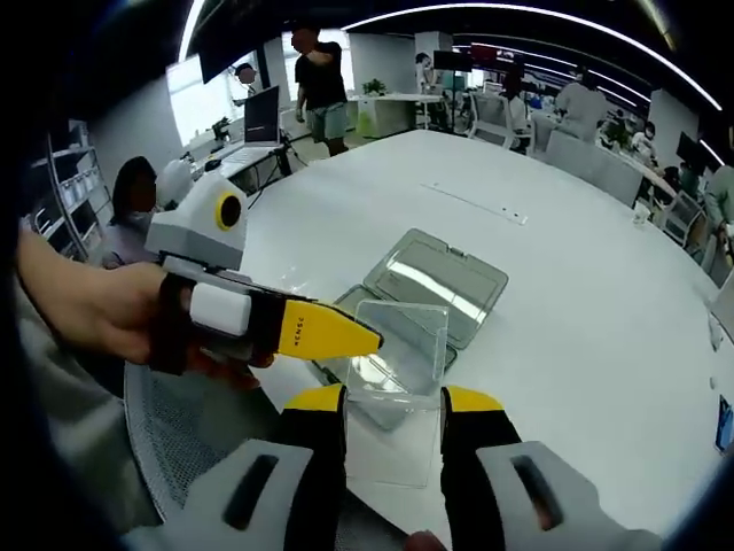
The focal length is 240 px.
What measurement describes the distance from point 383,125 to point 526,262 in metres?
3.982

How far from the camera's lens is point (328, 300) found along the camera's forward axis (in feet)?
1.227

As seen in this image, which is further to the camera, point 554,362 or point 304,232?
point 304,232

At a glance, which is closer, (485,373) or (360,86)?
(485,373)

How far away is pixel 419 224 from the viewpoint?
49.6cm

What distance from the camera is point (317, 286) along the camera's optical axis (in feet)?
1.301

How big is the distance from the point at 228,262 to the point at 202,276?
61mm

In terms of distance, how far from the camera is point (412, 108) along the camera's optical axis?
3558 millimetres

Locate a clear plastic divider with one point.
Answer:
[398, 344]

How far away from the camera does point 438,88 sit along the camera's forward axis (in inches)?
126.29

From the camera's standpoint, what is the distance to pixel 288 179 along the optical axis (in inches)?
29.87

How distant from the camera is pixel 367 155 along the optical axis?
33.48 inches

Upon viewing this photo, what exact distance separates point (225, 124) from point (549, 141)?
295.1cm

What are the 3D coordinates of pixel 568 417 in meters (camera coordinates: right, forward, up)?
(0.237, 0.209, -0.177)

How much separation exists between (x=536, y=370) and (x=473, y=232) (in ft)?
0.987

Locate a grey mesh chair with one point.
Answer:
[184,425]

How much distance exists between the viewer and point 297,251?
464 mm

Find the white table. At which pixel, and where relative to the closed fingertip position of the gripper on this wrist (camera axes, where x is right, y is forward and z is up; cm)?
[574, 264], offset (37.8, 26.3, 8.9)

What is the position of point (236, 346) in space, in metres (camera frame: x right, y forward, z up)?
(-0.081, 0.110, -0.035)

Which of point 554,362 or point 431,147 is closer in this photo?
point 554,362
